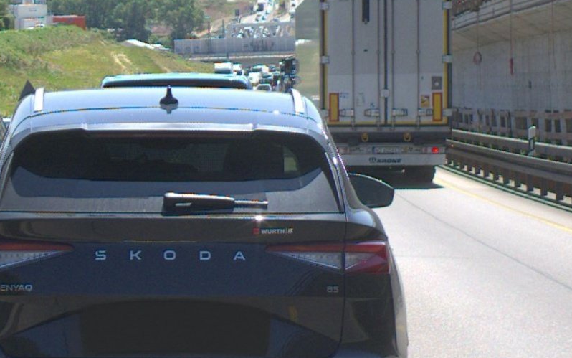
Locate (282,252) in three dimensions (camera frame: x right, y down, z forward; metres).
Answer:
(-0.01, 0.25, 8.41)

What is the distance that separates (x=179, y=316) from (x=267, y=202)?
0.50 meters

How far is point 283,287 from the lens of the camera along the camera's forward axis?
8448 mm

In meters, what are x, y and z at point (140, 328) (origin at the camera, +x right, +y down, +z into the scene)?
(-0.50, 0.51, 8.46)

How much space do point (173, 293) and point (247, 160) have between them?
67cm

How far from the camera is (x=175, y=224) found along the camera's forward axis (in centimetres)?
846

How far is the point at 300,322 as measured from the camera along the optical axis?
8455mm

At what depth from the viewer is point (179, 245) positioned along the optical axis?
8412mm

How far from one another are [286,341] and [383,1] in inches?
1565

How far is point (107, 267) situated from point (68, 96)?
1712 millimetres

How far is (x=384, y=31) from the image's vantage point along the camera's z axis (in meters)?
47.9

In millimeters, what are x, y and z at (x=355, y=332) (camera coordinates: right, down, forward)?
(241, 525, 8497)

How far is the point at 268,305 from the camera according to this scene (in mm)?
8445

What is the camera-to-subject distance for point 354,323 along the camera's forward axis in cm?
853

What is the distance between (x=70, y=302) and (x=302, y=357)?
0.82m

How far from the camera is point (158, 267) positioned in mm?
8419

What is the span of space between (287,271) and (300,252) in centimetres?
8

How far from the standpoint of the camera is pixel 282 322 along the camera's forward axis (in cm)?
843
